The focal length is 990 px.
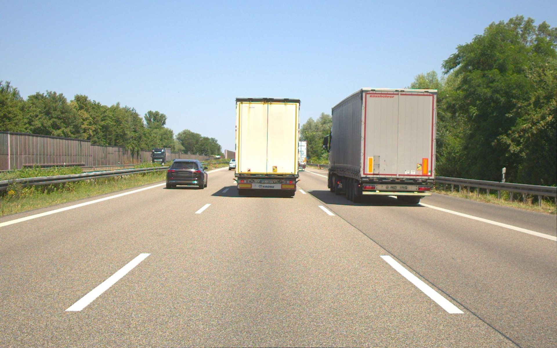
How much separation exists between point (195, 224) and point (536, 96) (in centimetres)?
3050

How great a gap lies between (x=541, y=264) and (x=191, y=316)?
6990 millimetres

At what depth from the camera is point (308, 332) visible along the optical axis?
8.82 m

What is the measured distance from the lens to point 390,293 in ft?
37.3

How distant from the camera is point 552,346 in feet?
26.9

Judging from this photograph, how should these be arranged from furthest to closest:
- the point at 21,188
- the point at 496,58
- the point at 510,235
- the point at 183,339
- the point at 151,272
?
the point at 496,58
the point at 21,188
the point at 510,235
the point at 151,272
the point at 183,339

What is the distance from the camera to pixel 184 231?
20343mm

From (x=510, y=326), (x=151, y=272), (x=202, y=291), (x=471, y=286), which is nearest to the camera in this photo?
(x=510, y=326)

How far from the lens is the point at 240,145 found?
38926 mm

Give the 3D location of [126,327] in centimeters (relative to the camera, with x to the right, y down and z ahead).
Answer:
(-136, 141, 894)

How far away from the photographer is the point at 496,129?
168 feet

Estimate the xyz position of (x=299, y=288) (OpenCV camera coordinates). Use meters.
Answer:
(0.28, 1.39, 11.80)

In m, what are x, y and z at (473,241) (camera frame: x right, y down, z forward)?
(3.74, 1.34, 18.87)

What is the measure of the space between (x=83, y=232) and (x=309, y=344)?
1259 centimetres

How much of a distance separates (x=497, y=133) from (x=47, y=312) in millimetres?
43634

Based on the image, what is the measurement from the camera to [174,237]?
61.9 feet

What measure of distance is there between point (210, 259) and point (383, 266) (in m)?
2.63

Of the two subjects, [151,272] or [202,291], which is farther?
[151,272]

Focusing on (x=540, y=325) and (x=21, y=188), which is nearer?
(x=540, y=325)

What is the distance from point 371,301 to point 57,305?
331cm

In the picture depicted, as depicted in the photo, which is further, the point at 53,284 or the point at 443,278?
the point at 443,278

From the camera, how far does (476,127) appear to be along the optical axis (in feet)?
192

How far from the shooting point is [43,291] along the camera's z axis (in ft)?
37.2
